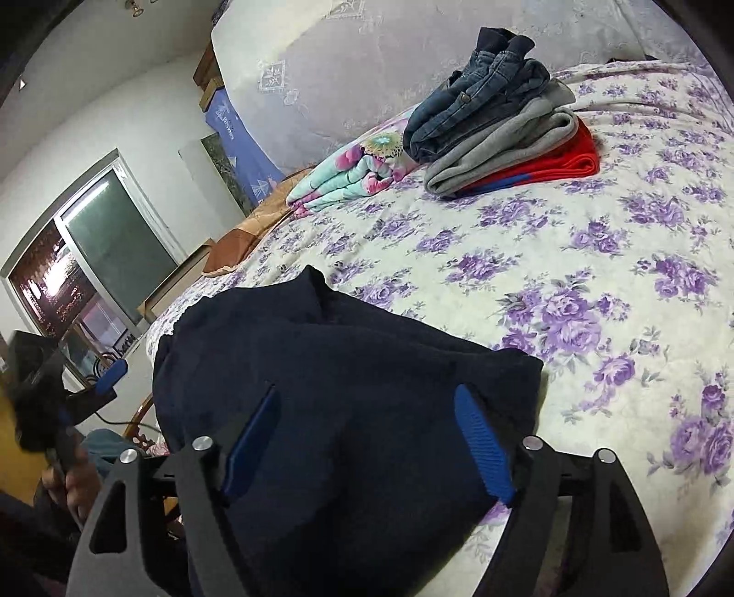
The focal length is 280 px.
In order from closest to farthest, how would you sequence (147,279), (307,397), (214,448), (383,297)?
(214,448) < (307,397) < (383,297) < (147,279)

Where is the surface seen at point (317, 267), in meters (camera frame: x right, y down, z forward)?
(-0.067, -0.058, 0.360)

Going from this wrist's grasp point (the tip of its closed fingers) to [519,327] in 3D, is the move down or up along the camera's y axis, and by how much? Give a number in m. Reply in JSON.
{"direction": "up", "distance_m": 0.028}

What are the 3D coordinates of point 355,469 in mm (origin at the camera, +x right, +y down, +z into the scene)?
(-6, 72, 115)

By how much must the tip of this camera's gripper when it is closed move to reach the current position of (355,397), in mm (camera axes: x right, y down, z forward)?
(-8, 8, 13)

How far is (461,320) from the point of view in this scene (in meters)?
0.175

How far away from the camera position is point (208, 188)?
4.987 feet

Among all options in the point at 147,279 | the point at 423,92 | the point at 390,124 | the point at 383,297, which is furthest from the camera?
the point at 147,279

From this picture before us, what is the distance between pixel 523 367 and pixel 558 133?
29.2cm

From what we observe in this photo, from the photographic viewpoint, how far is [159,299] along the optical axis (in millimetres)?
1327

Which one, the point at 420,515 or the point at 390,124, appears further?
the point at 390,124

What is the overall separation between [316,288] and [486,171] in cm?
24.3

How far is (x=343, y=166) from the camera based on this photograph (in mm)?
554

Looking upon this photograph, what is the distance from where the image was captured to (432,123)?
0.934ft

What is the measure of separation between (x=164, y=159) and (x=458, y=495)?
2.075 metres

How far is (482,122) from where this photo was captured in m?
0.261

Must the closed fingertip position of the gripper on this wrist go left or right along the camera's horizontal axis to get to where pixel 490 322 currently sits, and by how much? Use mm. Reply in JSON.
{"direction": "right", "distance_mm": 71}

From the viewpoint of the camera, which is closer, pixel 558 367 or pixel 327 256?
pixel 558 367

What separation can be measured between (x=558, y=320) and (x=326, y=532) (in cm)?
15.5

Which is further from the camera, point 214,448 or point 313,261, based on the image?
point 313,261

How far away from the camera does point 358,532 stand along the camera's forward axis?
92mm

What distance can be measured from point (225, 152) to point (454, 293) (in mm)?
1894

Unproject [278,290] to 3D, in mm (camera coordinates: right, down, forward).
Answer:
(-93, -22, 281)

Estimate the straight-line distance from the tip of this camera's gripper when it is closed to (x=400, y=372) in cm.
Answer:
2.0

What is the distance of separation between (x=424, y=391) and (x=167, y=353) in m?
0.401

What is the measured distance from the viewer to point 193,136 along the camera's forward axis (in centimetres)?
134.3

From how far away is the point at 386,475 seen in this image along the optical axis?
10.9 cm
